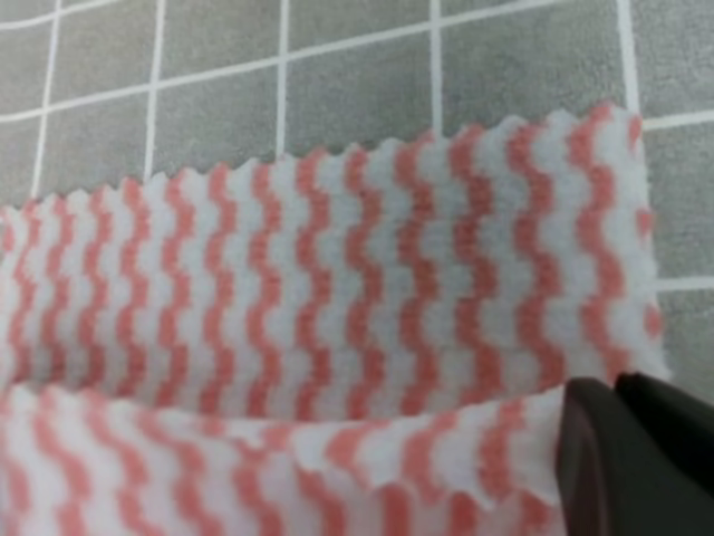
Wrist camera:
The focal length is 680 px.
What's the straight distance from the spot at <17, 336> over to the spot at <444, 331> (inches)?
Roughly 5.5 in in a straight line.

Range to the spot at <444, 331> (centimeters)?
Its depth is about 16.8 cm.

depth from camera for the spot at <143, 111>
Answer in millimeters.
Depth: 222 mm.

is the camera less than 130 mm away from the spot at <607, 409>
yes

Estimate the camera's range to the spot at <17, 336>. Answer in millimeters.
Maybe 221 mm.

